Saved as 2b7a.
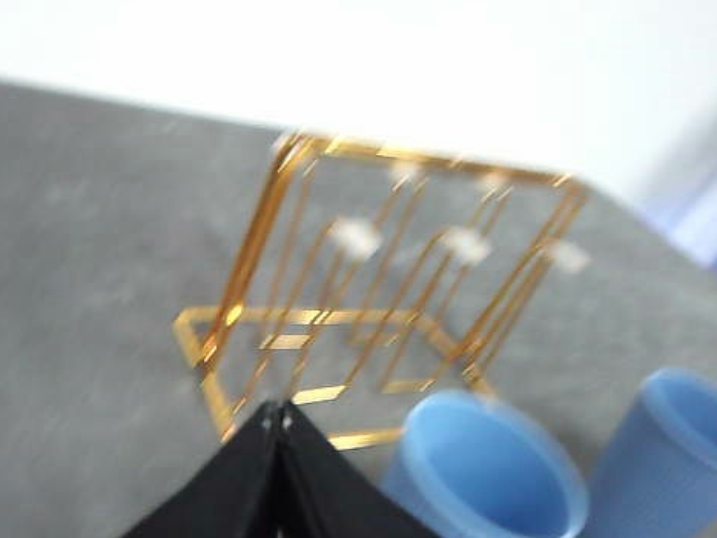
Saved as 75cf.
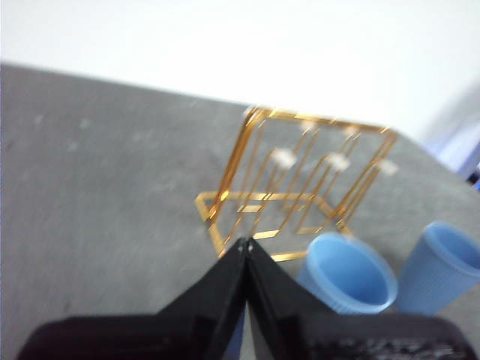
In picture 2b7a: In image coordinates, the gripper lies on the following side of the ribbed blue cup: left.
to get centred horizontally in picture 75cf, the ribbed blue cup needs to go left.
